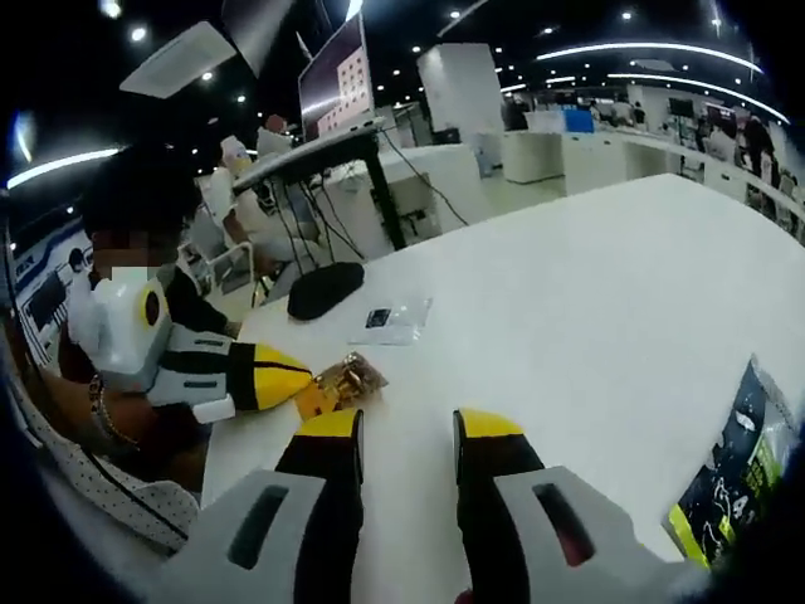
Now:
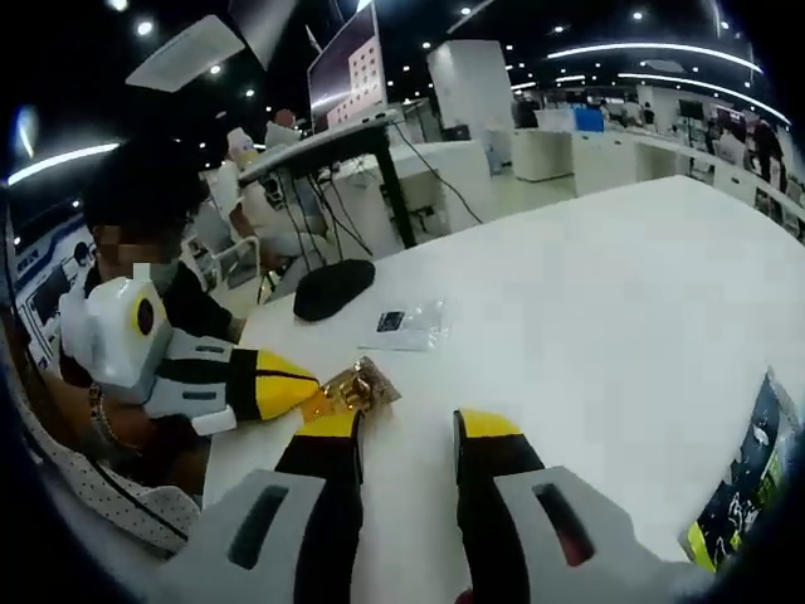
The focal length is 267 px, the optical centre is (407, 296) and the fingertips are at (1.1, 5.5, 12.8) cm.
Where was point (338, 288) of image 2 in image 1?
[330, 289]
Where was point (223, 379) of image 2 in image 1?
[223, 369]
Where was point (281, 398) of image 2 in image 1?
[277, 388]
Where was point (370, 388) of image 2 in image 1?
[360, 379]
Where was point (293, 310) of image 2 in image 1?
[287, 310]
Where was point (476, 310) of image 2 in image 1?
[459, 306]
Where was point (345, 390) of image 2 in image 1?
[337, 381]
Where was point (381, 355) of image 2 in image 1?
[370, 349]
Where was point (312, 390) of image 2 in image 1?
[306, 382]
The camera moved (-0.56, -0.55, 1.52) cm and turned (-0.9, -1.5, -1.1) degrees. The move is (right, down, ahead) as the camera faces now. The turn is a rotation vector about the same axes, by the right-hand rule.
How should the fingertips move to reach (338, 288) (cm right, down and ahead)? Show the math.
In image 1: (330, 289)
Lens distortion: small
Corrected for the turn = (330, 289) rotated by (0.9, 1.5, 1.1) degrees = (338, 283)
Parallax in y = 283 − 288 = -5 px, too small to triangulate
Estimated depth ≈ 27.9 cm
Right of the camera = (x − centre x) × depth ÷ focal length = (338 − 407) × 27.9 ÷ 267 = -7.2 cm
Down from the camera = (y − centre y) × depth ÷ focal length = (288 − 296) × 27.9 ÷ 267 = -0.8 cm
Offset = (right, down, depth) − fingertips = (-7.2, -0.8, 27.9) − (1.1, 5.5, 12.8) = (-8.3, -6.3, 15.1) cm
Would the fingertips close on that exact spot? no
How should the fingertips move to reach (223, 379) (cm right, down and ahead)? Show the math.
In image 1: (223, 369)
Lens distortion: too large to triangulate
Estimated depth ≈ 14.6 cm
Right of the camera ≈ -12.7 cm
Down from the camera ≈ 5.8 cm
Offset = (right, down, depth) − fingertips = (-12.7, 5.8, 14.6) − (1.1, 5.5, 12.8) = (-13.8, 0.3, 1.8) cm
Would the fingertips close on that exact spot? no
